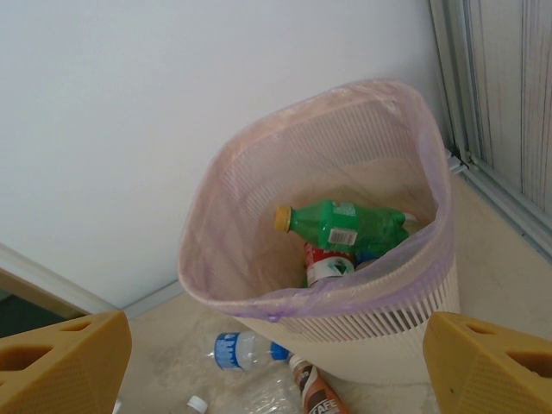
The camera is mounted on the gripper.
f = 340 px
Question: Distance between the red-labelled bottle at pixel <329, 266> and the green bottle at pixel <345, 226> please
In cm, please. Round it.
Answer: 6 cm.

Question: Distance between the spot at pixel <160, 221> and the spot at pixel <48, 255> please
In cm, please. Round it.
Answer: 27 cm.

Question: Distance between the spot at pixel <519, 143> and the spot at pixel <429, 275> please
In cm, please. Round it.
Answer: 40 cm.

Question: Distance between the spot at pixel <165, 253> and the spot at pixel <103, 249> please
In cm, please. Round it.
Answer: 13 cm.

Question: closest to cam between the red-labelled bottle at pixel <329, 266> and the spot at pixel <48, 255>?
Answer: The red-labelled bottle at pixel <329, 266>.

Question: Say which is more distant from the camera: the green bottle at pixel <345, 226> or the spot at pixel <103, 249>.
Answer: The spot at pixel <103, 249>.

